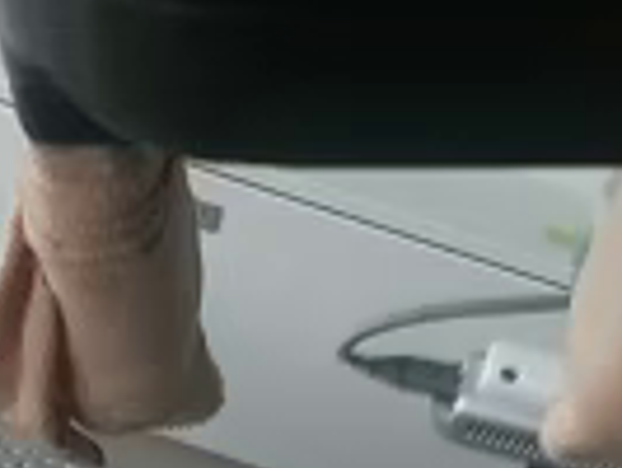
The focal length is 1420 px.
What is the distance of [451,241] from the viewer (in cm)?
131.5

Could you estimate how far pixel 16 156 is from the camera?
1.32 meters

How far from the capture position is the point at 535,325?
1.33 m

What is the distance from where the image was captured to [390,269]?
1.33m

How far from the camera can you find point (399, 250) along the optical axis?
1.32m

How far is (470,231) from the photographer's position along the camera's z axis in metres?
1.33

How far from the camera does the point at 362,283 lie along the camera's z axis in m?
1.33
